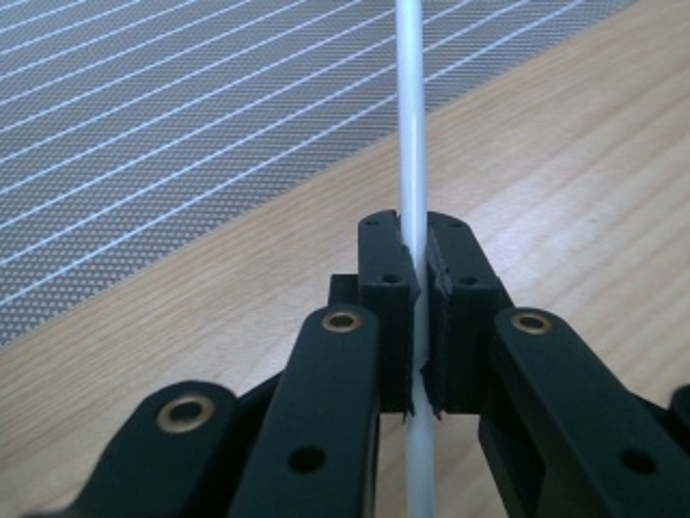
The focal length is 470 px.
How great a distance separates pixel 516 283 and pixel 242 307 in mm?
80

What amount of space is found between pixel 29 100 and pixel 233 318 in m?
0.117

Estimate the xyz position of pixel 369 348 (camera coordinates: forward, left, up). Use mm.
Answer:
(69, -4, -13)

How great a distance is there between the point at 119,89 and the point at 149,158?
3.6 centimetres

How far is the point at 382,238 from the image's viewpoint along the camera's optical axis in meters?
0.098

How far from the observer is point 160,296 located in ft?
0.459

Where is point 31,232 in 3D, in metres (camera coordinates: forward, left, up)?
(0.151, 0.097, 0.008)

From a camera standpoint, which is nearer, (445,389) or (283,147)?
(445,389)

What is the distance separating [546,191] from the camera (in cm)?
14.7

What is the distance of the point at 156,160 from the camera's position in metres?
0.160

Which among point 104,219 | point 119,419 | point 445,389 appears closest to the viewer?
point 445,389

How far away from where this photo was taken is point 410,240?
0.314 ft

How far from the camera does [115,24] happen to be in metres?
0.191

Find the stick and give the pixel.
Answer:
(410, 130)

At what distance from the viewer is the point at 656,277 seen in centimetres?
13.2

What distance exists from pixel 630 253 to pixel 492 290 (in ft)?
0.274

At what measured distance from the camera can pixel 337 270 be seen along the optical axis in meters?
0.139
